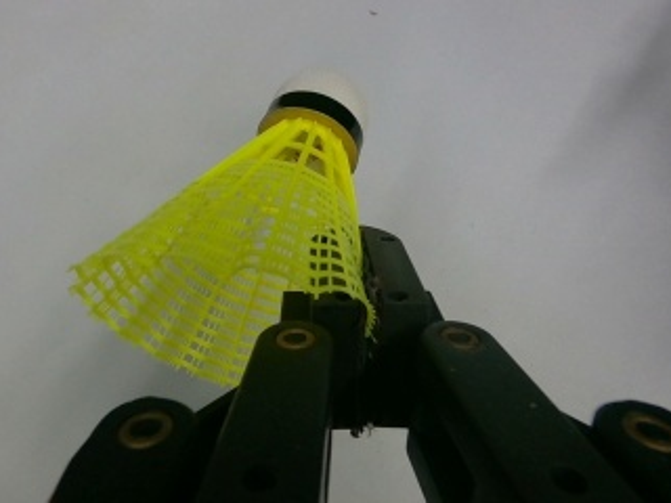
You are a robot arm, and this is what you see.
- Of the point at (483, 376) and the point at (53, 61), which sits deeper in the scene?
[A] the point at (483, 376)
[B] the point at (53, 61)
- [B]
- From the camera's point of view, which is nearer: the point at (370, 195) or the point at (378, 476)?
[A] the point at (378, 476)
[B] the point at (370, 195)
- [A]
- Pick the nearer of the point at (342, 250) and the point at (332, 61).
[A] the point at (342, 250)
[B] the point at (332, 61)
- [A]
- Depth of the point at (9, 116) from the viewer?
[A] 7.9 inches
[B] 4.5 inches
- [A]
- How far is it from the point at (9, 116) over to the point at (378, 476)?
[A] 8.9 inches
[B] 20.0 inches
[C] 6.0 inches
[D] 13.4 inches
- [A]
